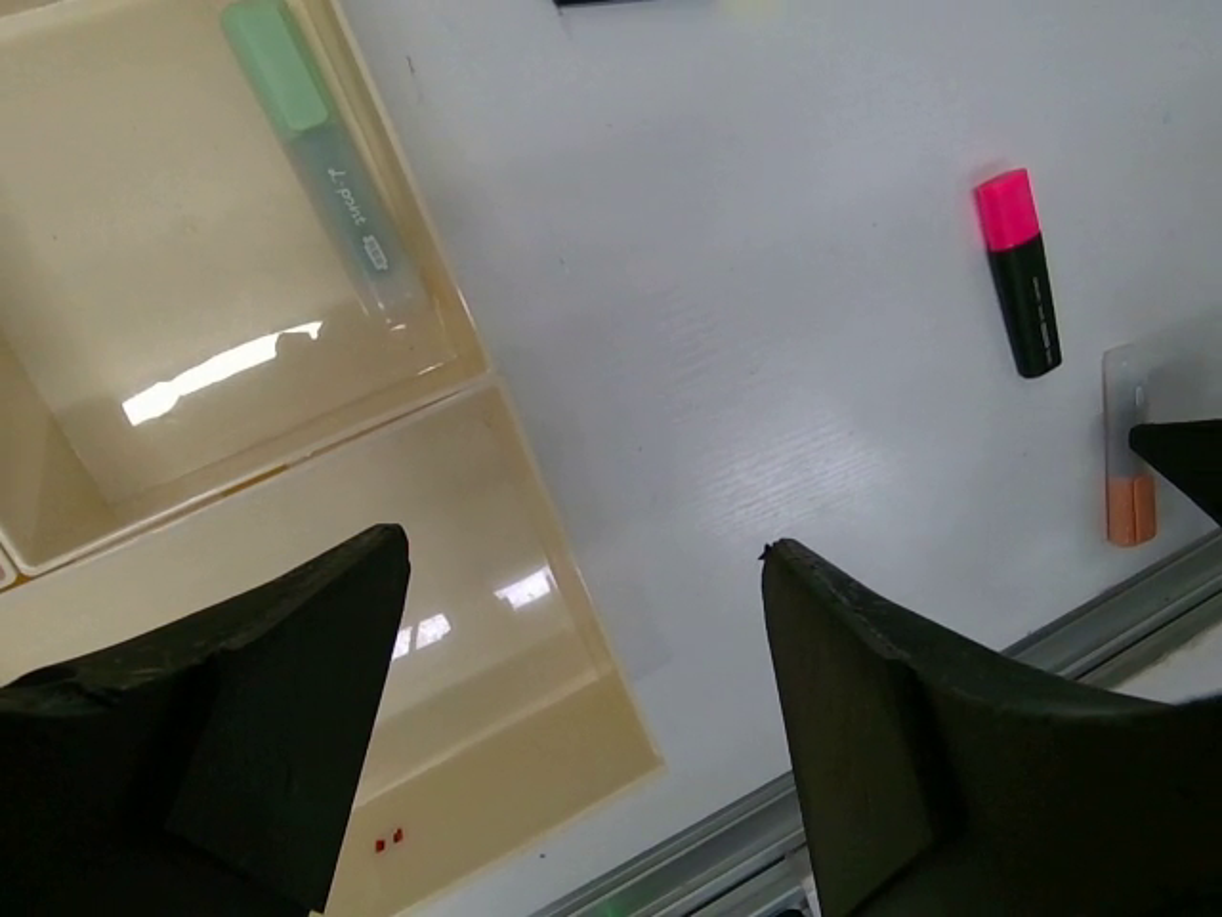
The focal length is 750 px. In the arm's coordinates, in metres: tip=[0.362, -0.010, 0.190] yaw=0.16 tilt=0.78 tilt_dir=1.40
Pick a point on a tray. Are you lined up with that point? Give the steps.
Tray: at (487, 383)
Going straight down, the gripper lands at: (471, 443)
Error right in the picture ≈ -0.003 m
Error up in the picture ≈ 0.028 m
Picture right, in the arm's axes = (cos(yaw), sin(yaw)) = (cos(0.16), sin(0.16)) = (0.987, 0.159)
Picture up, in the arm's axes = (-sin(yaw), cos(yaw)) = (-0.159, 0.987)
Move = error right × picture right + error up × picture up = -0.003 × (0.987, 0.159) + 0.028 × (-0.159, 0.987) = (-0.007, 0.027) m
Target = tip + move = (0.362, -0.010) + (-0.007, 0.027) = (0.355, 0.017) m
Length of the move = √((-0.007)² + 0.027²) = 0.028 m
Lined up (within 0.02 m)? 0.028 ≥ 0.02, so no
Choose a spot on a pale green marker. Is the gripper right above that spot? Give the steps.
Pale green marker: at (316, 144)
Going straight down, the gripper lands at: (471, 443)
Error right in the picture ≈ -0.055 m
Error up in the picture ≈ 0.110 m
Picture right, in the arm's axes = (cos(yaw), sin(yaw)) = (cos(0.16), sin(0.16)) = (0.987, 0.159)
Picture up, in the arm's axes = (-sin(yaw), cos(yaw)) = (-0.159, 0.987)
Move = error right × picture right + error up × picture up = -0.055 × (0.987, 0.159) + 0.110 × (-0.159, 0.987) = (-0.072, 0.100) m
Target = tip + move = (0.362, -0.010) + (-0.072, 0.100) = (0.290, 0.090) m
Length of the move = √((-0.072)² + 0.100²) = 0.123 m
Lined up (within 0.02 m)? 0.123 ≥ 0.02, so no
